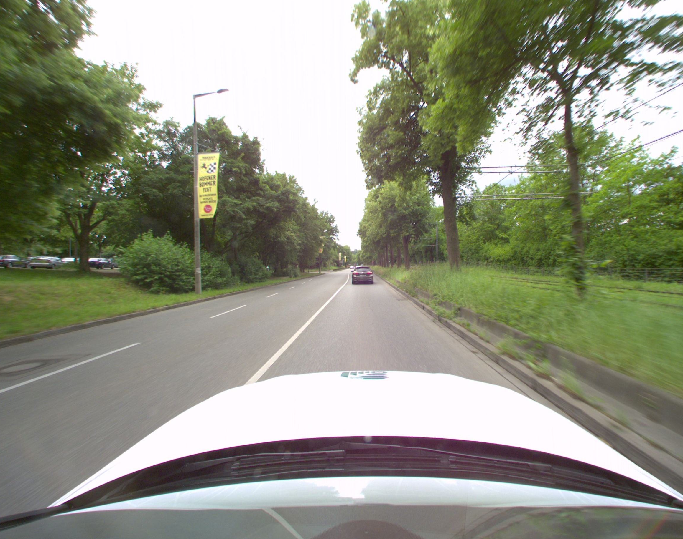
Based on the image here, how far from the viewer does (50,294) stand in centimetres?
1184

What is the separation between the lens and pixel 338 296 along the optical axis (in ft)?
47.5

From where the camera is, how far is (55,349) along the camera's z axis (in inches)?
246

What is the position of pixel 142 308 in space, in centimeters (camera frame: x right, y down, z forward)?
(-735, 140, 1117)

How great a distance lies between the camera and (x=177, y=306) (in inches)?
504

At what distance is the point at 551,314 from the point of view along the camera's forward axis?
14.7 ft

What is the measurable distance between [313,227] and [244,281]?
19.5 meters

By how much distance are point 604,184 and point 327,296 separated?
72.3ft

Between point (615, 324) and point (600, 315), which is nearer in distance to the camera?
point (615, 324)

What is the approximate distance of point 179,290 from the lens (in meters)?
17.1

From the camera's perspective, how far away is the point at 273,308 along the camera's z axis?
10.8 m

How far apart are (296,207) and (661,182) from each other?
26.4 metres

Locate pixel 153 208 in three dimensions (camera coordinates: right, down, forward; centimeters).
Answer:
(-1554, -504, 2475)

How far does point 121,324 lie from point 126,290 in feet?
22.8

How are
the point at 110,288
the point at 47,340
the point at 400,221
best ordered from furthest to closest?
the point at 400,221
the point at 110,288
the point at 47,340

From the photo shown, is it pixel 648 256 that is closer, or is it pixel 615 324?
pixel 615 324

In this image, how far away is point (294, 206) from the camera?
908 inches

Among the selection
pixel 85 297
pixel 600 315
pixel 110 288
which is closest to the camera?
pixel 600 315

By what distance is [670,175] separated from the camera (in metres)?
20.5

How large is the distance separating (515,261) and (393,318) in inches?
1254

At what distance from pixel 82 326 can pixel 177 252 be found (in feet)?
30.2

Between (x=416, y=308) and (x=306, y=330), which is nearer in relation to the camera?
(x=306, y=330)

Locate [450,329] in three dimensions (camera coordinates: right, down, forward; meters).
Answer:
(2.51, 1.36, 6.44)
